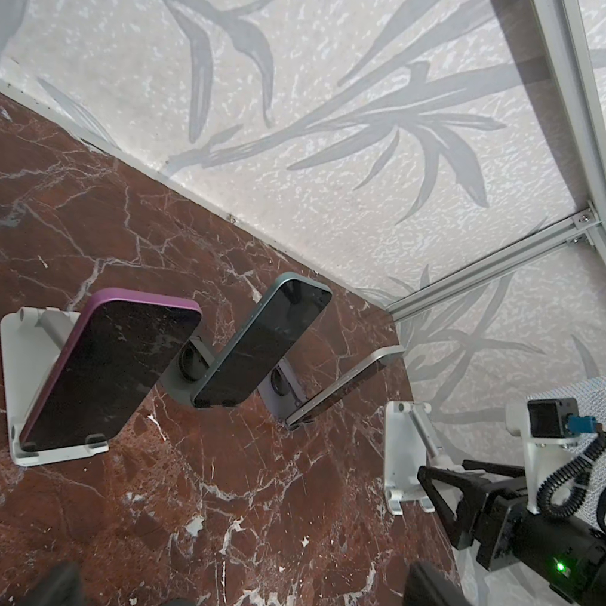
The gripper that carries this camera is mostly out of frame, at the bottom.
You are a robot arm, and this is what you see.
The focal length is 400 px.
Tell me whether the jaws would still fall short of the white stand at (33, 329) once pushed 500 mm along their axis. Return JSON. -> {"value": false}
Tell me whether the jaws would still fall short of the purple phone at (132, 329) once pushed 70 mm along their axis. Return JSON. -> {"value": true}
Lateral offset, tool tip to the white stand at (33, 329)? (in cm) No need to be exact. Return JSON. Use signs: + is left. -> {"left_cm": 16}
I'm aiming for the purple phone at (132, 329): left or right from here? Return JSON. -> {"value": "left"}
